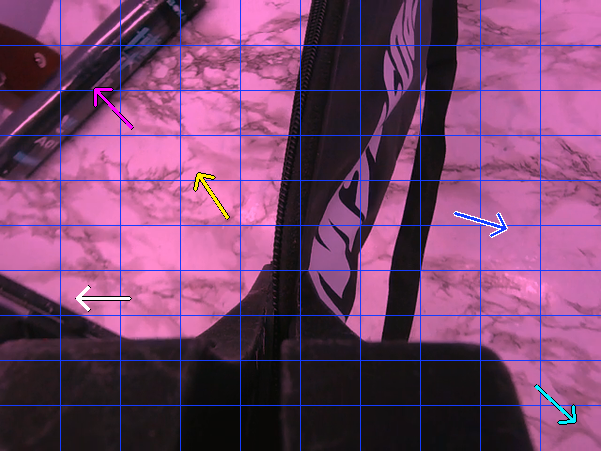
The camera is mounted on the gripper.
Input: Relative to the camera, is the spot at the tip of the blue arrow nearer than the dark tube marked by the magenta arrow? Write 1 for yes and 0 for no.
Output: 1
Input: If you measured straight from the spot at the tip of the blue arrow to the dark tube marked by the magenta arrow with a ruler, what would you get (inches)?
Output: 21.8
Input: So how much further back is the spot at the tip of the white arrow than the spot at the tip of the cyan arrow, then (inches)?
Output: 7.1
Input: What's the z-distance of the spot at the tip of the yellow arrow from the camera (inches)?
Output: 18.9
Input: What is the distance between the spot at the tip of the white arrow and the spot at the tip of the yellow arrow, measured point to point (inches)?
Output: 9.4
